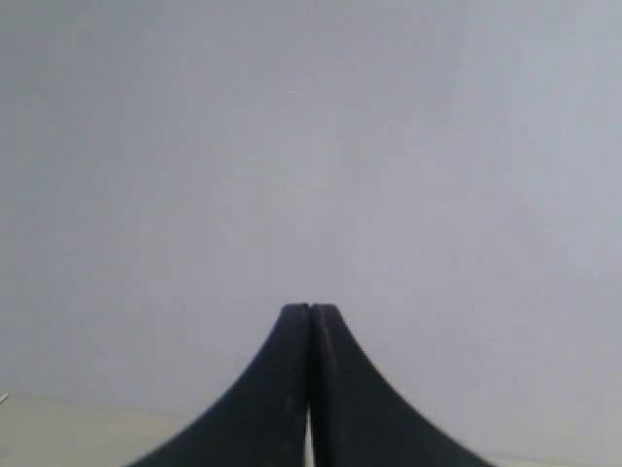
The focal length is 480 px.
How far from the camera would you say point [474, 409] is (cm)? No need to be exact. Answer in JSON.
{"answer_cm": 69}
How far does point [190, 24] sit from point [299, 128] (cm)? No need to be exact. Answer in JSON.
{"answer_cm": 19}
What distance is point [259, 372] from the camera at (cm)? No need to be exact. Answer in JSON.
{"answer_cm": 8}
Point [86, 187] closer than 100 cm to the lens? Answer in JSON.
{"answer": true}
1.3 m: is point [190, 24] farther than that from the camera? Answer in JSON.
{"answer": false}
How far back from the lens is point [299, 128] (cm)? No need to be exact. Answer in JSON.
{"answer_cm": 62}
